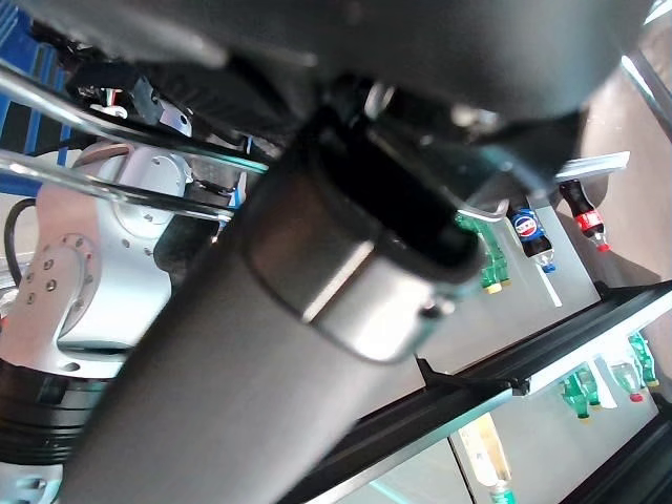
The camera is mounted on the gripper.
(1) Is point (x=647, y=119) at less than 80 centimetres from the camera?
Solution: no
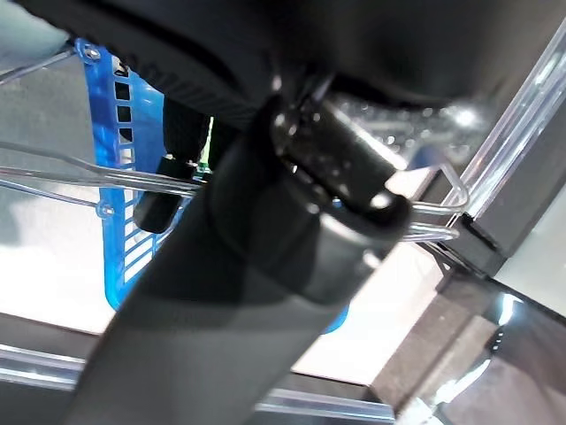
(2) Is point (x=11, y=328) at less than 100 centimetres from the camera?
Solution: yes
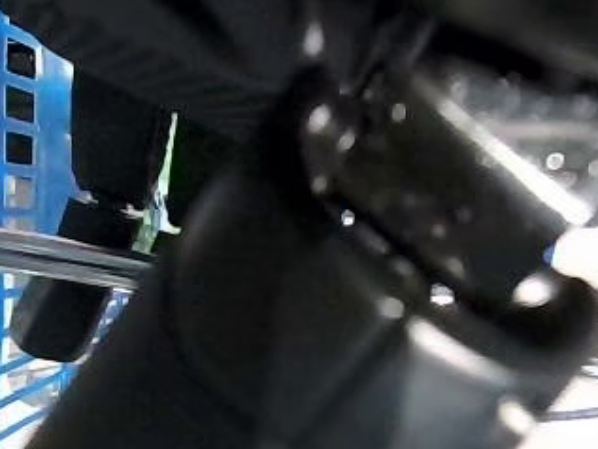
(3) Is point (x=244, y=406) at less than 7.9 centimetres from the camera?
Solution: yes
